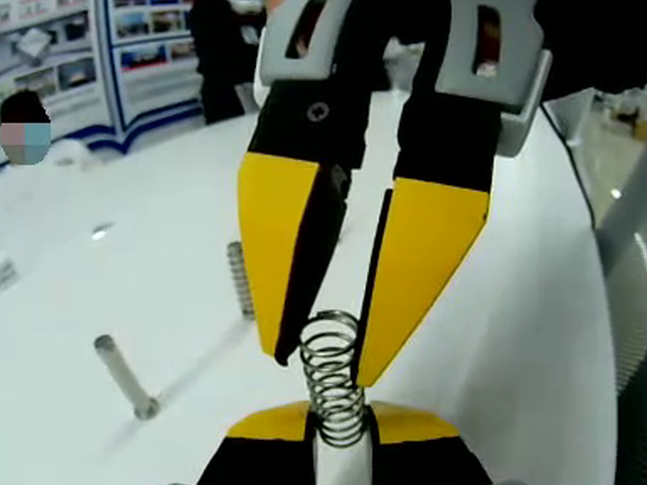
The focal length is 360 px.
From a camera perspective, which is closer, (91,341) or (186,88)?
(91,341)

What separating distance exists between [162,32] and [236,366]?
2583mm

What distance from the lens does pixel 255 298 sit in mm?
81

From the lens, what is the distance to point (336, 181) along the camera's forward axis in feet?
0.284

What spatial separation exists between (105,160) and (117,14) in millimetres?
979

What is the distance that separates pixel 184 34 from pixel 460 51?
2.752 meters

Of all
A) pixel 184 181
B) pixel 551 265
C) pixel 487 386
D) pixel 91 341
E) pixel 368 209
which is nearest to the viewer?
pixel 487 386

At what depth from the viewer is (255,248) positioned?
0.080 metres

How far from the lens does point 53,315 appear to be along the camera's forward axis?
27.1 centimetres

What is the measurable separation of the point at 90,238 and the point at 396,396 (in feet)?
1.493

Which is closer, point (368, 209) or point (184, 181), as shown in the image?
point (368, 209)

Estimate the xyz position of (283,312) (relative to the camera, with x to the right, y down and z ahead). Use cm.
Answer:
(-0.9, 1.6, 7.9)

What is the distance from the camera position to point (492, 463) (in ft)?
0.434

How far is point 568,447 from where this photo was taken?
0.126 meters

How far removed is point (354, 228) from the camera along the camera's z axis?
0.364 metres

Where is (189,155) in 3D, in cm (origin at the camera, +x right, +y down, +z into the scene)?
(-32.6, -20.8, 80.5)

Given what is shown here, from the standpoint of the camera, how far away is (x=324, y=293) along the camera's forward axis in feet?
0.889

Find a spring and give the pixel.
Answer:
[332, 371]
